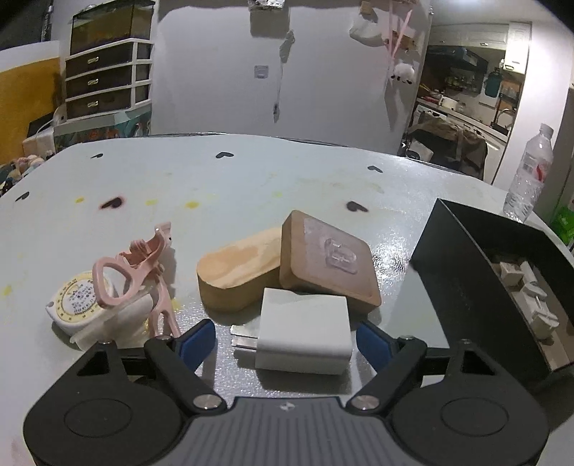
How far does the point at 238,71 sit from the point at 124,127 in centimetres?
48.6

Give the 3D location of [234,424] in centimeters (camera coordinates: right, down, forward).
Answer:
(-1.2, 3.7, 5.2)

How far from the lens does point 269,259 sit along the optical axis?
0.18 meters

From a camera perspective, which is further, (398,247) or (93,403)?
(398,247)

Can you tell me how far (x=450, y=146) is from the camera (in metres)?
0.95

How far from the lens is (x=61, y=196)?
0.854ft

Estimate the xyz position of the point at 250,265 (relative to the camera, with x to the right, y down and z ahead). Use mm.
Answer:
(-23, 3, 174)

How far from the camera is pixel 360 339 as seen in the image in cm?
13.6

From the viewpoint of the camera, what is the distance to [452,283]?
17.5 cm

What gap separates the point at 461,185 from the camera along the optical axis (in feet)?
1.52

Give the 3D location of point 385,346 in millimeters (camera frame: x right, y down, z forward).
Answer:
(44, 38, 109)

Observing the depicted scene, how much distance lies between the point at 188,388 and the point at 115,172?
1.225ft

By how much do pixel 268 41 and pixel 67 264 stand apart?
104.5 centimetres

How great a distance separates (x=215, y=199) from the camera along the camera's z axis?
283 mm

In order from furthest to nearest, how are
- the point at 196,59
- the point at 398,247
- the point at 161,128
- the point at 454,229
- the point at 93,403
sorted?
the point at 161,128 → the point at 196,59 → the point at 398,247 → the point at 454,229 → the point at 93,403

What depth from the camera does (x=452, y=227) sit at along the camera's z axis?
178 mm

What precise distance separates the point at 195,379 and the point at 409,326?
16.2 cm

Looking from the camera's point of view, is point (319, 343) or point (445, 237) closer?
point (319, 343)

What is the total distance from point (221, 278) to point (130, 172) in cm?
27.5

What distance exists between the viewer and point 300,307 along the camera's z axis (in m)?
0.15

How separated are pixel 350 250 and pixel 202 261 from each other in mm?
104

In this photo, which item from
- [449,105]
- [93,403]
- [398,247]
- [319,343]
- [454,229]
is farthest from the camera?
[449,105]

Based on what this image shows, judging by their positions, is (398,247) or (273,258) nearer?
(273,258)
